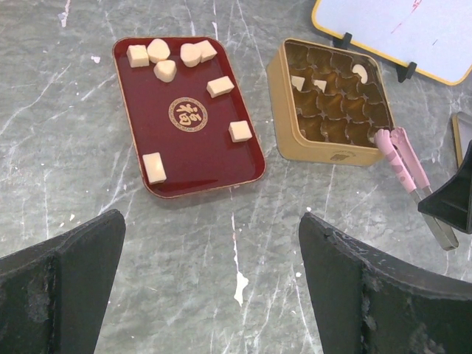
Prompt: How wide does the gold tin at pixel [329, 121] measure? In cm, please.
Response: 19.2 cm

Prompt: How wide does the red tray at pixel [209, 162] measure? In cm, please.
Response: 16.5 cm

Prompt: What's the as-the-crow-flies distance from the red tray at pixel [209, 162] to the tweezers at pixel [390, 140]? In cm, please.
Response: 25.7 cm

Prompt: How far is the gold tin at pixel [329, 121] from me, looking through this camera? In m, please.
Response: 0.467 m

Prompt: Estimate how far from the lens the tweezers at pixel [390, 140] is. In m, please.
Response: 0.447 m

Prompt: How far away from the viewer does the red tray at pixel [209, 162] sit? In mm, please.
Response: 431 mm

